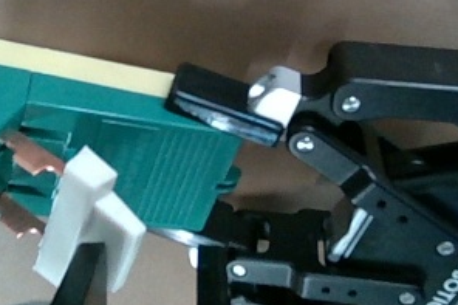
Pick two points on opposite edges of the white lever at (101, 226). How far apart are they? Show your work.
Real size ~ 2.7 cm
Endpoints: (51, 208), (142, 241)
Size in pixels = sqrt((142 - 51)**2 + (241 - 208)**2) = 97 px
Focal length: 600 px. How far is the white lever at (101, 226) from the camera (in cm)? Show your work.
Distance from the camera = focal length * real size / size in pixels = 600 * 2.7 / 97 = 16.7 cm
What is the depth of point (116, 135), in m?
0.178
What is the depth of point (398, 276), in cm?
19.9
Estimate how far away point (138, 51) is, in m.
0.201
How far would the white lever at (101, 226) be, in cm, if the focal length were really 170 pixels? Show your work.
Distance from the camera = focal length * real size / size in pixels = 170 * 2.7 / 97 = 4.7 cm
